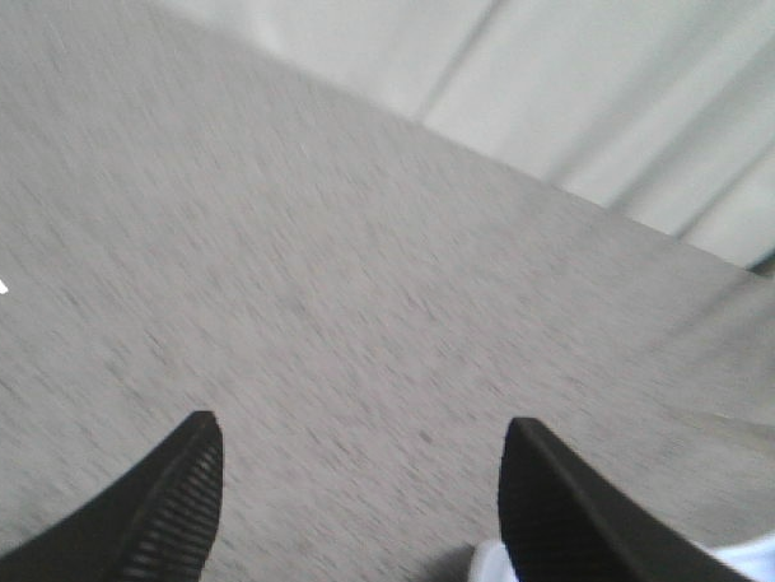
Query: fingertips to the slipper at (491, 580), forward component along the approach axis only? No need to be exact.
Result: Approximately 0.07 m.
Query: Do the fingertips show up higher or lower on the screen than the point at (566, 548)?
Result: The fingertips are higher in the picture.
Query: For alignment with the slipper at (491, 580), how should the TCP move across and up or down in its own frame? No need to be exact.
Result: The gripper should go 0.04 m right and 0.10 m down.
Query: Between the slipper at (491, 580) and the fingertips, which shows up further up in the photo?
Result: The fingertips are further up in the photo.
